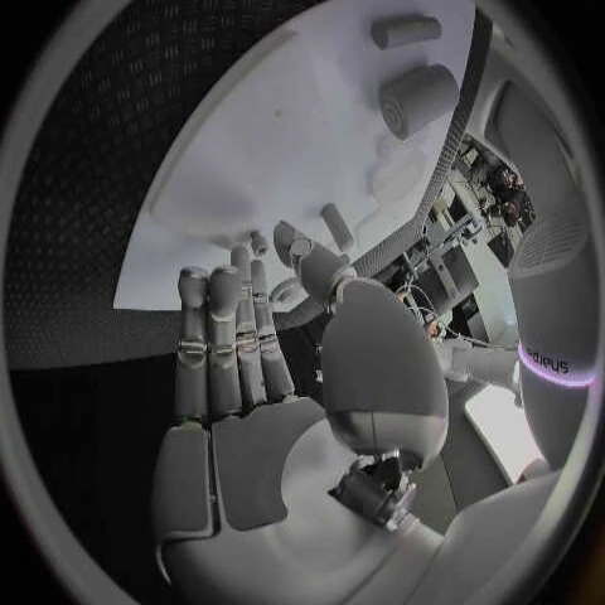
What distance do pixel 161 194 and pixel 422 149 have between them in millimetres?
263

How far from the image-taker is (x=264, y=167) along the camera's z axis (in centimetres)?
9.7

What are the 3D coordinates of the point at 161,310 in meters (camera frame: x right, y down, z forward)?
(-0.172, 0.011, 0.169)

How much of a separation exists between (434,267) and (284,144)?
139.7cm

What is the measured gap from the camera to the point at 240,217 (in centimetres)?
12.0

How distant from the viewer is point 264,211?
129 mm

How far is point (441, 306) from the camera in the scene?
100.5 cm

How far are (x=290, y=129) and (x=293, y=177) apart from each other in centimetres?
3.4

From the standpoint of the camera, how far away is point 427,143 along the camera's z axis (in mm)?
137

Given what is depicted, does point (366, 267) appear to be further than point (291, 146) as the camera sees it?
Yes

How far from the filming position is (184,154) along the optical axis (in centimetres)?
6.1

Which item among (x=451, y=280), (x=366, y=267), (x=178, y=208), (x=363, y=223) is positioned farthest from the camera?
(x=451, y=280)

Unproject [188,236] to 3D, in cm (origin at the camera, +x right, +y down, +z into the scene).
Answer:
(-8.8, -4.0, 11.3)

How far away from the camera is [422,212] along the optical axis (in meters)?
0.352

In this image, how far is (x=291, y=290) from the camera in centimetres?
28.8

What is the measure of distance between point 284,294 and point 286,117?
22.6 centimetres

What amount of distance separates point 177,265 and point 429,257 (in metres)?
1.414

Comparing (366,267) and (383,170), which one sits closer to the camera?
(383,170)

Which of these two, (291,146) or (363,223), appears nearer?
(291,146)

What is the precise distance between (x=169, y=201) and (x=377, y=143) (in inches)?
6.71

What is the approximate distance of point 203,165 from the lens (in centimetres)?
7.3

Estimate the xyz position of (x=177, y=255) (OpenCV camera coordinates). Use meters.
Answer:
(-0.104, -0.031, 0.119)

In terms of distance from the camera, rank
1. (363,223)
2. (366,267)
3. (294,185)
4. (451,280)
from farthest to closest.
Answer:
(451,280)
(366,267)
(363,223)
(294,185)
